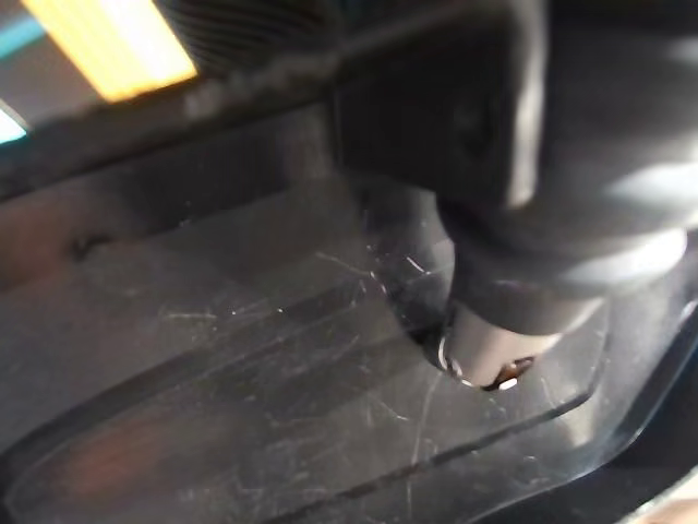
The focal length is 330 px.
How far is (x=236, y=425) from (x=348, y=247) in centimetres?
5.3

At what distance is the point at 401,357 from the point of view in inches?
3.58

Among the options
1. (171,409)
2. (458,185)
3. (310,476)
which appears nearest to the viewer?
(458,185)

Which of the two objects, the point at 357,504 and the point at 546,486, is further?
the point at 546,486

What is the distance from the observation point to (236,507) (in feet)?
0.286

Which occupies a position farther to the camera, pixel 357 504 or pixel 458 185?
pixel 357 504

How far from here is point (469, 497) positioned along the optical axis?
0.112 m

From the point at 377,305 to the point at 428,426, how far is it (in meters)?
0.047

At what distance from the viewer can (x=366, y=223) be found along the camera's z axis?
0.224ft

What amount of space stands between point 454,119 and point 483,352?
5.7 cm

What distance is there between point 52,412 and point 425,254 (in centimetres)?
8.1

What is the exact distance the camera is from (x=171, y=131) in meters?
0.049

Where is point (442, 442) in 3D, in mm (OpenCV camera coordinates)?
(26, 54, 105)

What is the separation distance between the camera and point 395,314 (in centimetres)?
8.5

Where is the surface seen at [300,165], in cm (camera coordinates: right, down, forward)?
(-1.0, -1.8, 5.7)

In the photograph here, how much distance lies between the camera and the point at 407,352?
0.091 m

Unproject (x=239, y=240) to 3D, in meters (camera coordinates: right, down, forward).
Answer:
(-0.022, -0.006, 0.061)

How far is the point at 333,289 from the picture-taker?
3.01 inches

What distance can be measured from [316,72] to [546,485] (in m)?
0.152

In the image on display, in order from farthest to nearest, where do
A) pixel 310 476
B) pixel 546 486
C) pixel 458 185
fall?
pixel 546 486 → pixel 310 476 → pixel 458 185

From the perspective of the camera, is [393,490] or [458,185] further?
[393,490]

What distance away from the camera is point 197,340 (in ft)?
0.220

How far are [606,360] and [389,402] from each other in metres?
0.075
